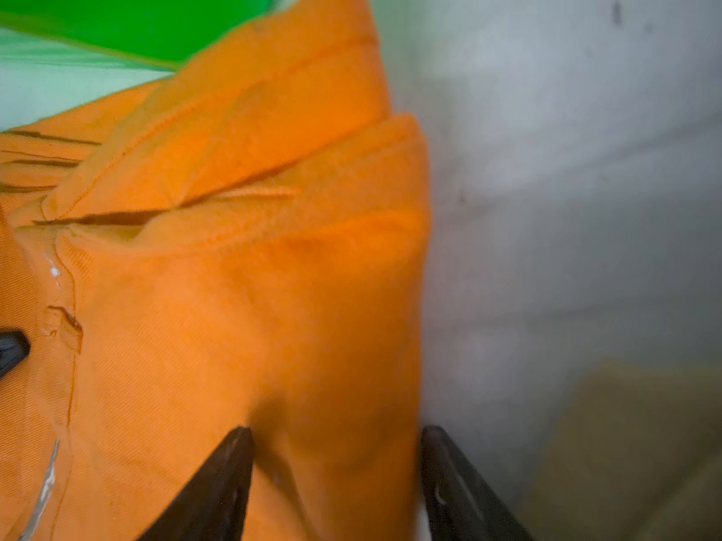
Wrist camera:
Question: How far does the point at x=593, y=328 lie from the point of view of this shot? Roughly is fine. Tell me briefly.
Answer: The point at x=593, y=328 sits about 3 inches away.

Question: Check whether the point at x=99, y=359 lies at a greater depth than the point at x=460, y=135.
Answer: Yes

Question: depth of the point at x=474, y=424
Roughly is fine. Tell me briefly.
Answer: It's roughly 4 inches from the lens.

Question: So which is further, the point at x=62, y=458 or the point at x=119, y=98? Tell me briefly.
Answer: the point at x=62, y=458

